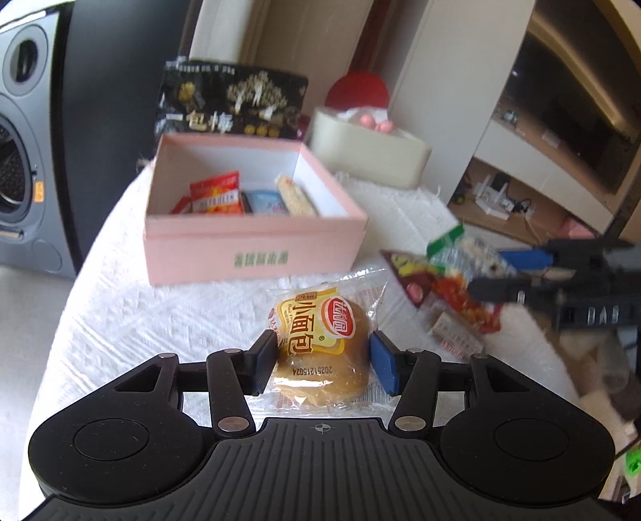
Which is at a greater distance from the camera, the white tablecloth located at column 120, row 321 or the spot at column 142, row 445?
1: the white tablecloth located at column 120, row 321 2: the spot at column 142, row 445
1
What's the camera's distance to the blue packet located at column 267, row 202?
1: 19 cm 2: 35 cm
2
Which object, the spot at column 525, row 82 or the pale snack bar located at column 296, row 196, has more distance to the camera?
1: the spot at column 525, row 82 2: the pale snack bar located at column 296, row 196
1
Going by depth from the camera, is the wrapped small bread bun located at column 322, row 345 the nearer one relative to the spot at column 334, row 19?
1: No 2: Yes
2
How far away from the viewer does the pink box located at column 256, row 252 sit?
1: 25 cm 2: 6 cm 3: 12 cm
1
